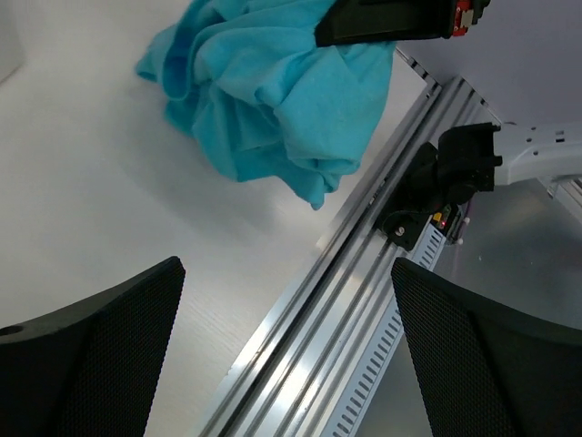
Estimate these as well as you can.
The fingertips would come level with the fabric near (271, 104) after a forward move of 11.5 cm.
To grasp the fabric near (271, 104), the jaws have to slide left.
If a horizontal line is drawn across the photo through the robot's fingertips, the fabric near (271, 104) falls above it.
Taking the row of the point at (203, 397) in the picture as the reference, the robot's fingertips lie above it.
